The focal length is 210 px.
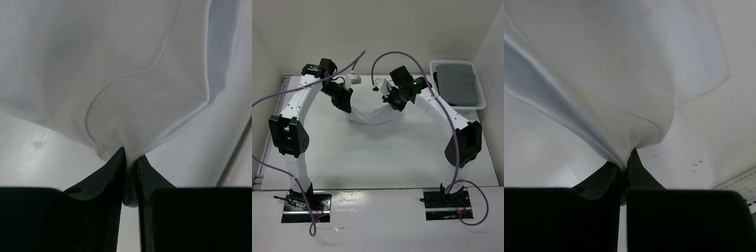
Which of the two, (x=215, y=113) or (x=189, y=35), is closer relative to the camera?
(x=189, y=35)

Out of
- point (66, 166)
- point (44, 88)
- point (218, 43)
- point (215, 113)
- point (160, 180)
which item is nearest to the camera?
point (160, 180)

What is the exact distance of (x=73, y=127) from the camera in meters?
0.310

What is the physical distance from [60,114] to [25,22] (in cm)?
12.3

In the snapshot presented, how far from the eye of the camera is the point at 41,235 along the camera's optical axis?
34 mm

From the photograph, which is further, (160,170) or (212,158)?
(212,158)

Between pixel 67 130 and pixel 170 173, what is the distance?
0.202 m

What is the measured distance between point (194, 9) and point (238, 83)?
16.2cm

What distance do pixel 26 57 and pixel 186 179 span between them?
33.5cm

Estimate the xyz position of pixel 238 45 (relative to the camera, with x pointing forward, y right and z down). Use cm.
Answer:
(36.4, 20.7, -14.8)

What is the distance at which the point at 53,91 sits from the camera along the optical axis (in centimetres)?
29.5

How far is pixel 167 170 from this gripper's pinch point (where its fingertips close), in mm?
249

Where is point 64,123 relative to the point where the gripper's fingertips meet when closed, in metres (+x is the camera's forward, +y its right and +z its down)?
(0.157, -0.092, -0.021)

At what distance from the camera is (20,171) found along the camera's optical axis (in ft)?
0.997

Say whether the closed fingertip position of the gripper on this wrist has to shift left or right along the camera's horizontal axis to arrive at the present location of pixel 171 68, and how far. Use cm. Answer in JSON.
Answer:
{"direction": "right", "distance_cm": 6.9}

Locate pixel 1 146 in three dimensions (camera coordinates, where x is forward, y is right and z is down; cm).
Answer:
(29.0, -17.0, 2.8)

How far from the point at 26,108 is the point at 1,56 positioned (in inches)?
2.73

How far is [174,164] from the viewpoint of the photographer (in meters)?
0.380

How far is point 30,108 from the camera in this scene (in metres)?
0.289

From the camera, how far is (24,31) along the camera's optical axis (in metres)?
0.267

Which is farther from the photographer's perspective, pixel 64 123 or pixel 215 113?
pixel 215 113

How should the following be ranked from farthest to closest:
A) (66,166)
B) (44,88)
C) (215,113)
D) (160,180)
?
(215,113) → (66,166) → (44,88) → (160,180)

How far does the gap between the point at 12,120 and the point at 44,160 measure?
0.234 ft

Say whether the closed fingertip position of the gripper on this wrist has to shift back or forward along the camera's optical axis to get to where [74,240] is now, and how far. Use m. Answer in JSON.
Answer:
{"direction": "back", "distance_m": 0.099}

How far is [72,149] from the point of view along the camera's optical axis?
1.046 ft

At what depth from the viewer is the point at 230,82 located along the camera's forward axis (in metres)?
0.375

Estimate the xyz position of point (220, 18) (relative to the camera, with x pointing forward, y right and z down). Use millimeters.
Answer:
(340, 161, -182)
